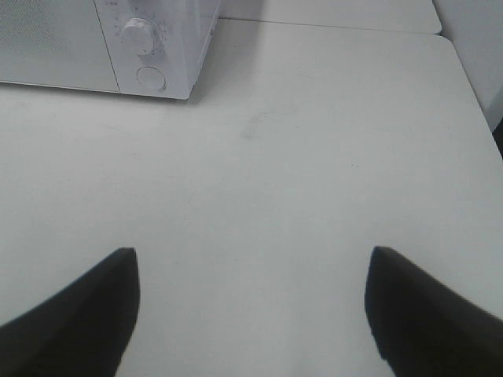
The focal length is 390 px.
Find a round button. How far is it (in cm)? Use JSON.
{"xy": [151, 78], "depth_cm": 50.0}
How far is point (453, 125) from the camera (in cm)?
53.3
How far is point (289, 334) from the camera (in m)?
0.342
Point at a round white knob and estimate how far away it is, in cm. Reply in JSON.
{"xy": [140, 38], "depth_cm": 43.9}
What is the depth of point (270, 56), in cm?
62.4
